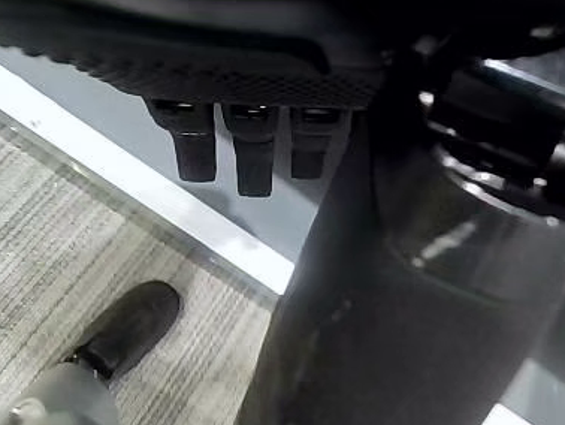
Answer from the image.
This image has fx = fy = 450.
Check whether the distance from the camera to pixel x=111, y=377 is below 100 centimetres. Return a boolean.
True
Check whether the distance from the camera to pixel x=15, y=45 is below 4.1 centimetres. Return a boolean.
False
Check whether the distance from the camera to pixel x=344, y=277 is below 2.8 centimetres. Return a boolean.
False
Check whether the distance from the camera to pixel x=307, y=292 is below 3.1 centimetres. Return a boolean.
False
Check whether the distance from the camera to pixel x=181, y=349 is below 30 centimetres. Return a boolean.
False
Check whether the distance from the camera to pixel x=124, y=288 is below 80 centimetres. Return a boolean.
True
